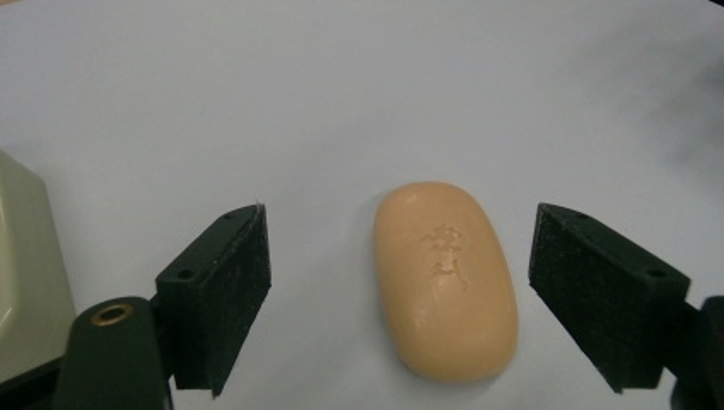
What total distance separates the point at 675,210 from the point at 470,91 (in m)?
0.136

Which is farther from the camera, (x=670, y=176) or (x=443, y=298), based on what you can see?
(x=670, y=176)

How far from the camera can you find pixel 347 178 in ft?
0.679

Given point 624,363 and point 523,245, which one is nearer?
point 624,363

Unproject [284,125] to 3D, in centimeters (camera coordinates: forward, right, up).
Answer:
(22.7, -4.8, 4.9)

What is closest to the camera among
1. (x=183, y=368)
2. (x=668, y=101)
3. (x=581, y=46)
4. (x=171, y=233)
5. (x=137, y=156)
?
(x=183, y=368)

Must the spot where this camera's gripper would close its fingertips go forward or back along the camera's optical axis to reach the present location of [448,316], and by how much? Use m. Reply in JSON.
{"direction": "forward", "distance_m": 0.030}

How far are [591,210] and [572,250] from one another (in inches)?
5.58

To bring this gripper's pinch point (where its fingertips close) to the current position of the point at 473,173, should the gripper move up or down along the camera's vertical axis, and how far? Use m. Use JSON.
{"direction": "up", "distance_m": 0.026}

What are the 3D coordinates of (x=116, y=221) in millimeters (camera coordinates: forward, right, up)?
(188, -125, -8)

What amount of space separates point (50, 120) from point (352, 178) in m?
0.188

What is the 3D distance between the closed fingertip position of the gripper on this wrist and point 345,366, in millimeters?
74

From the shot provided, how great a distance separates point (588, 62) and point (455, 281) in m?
0.223

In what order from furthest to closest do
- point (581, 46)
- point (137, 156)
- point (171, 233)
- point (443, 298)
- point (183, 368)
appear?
1. point (581, 46)
2. point (137, 156)
3. point (171, 233)
4. point (443, 298)
5. point (183, 368)

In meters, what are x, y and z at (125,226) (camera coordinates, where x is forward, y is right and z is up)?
(0.187, -0.120, -0.011)

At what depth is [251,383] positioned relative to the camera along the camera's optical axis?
0.493ft

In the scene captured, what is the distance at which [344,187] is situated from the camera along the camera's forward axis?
0.204 m

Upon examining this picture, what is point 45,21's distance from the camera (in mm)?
275

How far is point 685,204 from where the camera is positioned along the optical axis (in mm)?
205

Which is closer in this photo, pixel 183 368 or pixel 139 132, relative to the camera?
pixel 183 368

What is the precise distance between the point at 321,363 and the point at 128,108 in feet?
0.644

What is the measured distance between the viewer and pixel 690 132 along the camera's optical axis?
0.236 meters

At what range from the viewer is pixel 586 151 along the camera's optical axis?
223 millimetres

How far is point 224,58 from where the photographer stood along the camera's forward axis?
0.259m

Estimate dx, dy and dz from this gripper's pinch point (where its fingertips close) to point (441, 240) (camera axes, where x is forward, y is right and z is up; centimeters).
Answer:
(4.6, 2.4, -0.7)

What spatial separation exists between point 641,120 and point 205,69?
292 mm

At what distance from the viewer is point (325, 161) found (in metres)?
0.213
